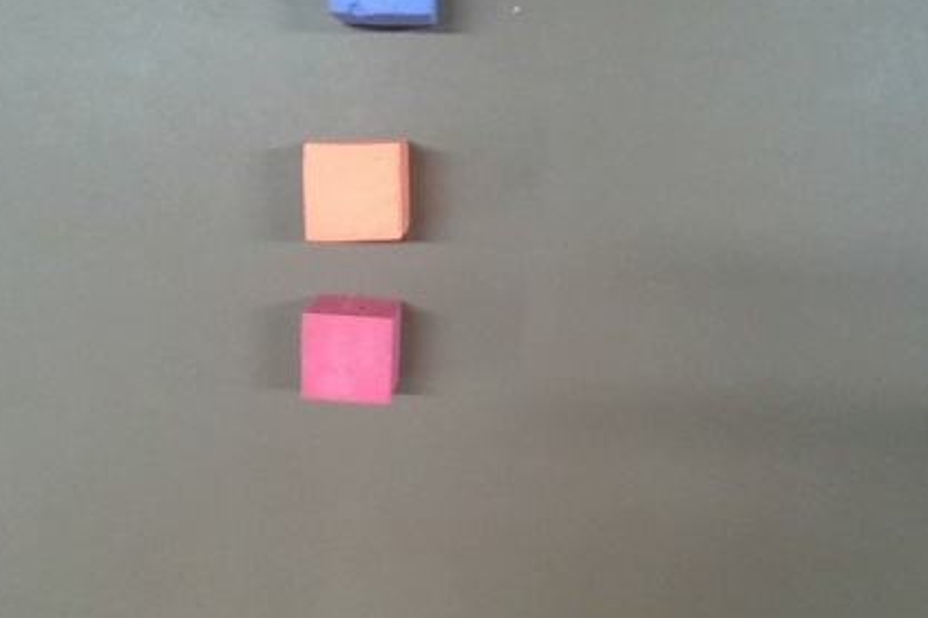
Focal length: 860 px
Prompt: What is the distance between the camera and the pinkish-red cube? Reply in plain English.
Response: The camera sees the pinkish-red cube at a depth of 56.1cm.

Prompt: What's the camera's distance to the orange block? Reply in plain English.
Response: The orange block appears at a camera distance of 52.7cm.

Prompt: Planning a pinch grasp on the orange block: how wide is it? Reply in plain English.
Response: The orange block is approximately 6.4cm in width.

